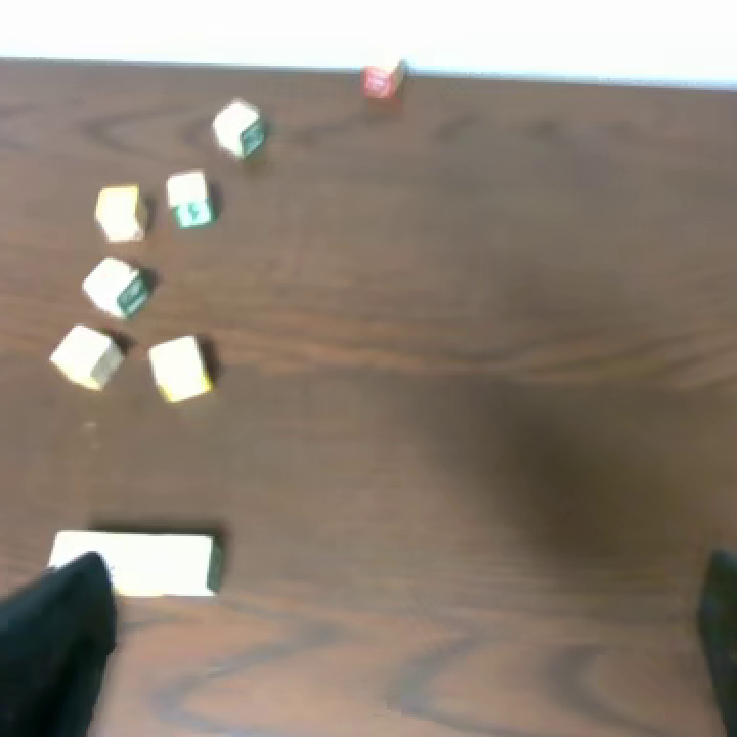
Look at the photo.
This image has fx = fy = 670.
<question>what sideways move puts the gripper in line with the yellow cube at [177, 357]? Tell me briefly.</question>
<answer>From here, 0.155 meters to the left.</answer>
<question>what sideways move puts the gripper in line with the bird block at [89, 357]? Tell me briefly.</question>
<answer>From here, 0.217 meters to the left.</answer>
<question>How far forward is the yellow cube at [177, 357], measured from the fingertips along where the gripper points? Tell me briefly.</question>
<answer>0.352 meters forward.</answer>
<question>What's the along-axis gap between the gripper tips and the bird block at [89, 357]? Tell me briefly.</question>
<answer>Roughly 0.352 meters ahead of the tips.</answer>
